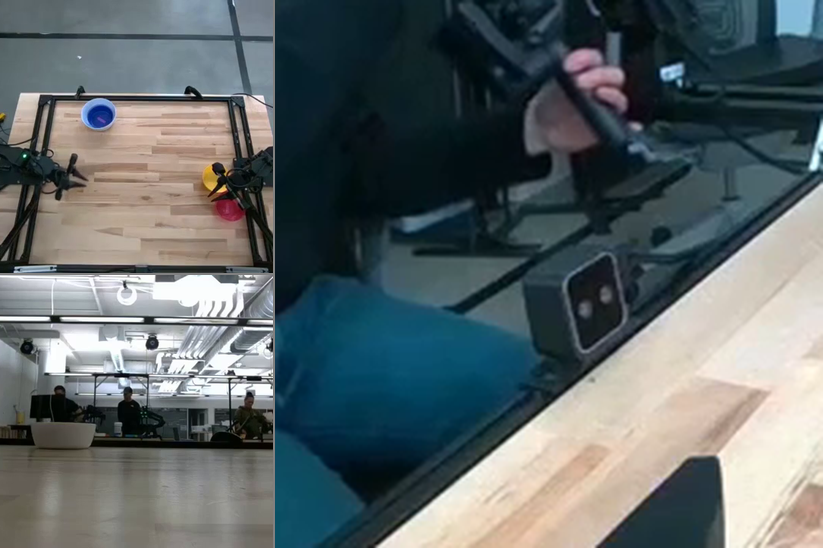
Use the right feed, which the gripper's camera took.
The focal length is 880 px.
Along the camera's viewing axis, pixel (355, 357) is 68.0 centimetres out.
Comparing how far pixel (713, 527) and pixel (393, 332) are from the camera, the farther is pixel (393, 332).
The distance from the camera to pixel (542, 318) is 45.6 centimetres.
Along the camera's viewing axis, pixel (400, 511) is 37.4 centimetres out.
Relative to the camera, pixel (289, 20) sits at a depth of 58.4 centimetres.
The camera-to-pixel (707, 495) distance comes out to 9.0 centimetres.
